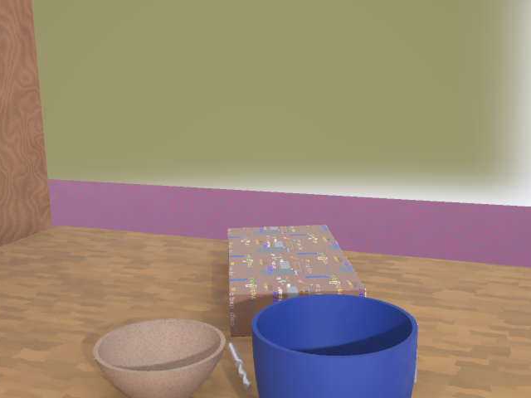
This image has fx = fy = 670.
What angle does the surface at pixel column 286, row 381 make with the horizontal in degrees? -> 88
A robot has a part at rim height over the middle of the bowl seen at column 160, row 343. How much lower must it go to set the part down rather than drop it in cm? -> 3.0
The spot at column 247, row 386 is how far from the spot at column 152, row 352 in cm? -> 7.2
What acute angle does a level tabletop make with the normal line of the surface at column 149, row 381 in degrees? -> 22
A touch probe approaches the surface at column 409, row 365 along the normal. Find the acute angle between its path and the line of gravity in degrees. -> 87
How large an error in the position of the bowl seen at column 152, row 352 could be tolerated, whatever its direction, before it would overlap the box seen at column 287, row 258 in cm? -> 5.6
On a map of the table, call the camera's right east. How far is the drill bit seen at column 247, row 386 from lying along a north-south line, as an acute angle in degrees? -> 13
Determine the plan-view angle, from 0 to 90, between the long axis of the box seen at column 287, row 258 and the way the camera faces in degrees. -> 3
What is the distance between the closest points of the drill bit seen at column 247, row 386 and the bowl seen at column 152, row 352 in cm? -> 2.3
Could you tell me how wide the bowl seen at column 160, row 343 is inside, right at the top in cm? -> 7.8
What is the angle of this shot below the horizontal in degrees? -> 12
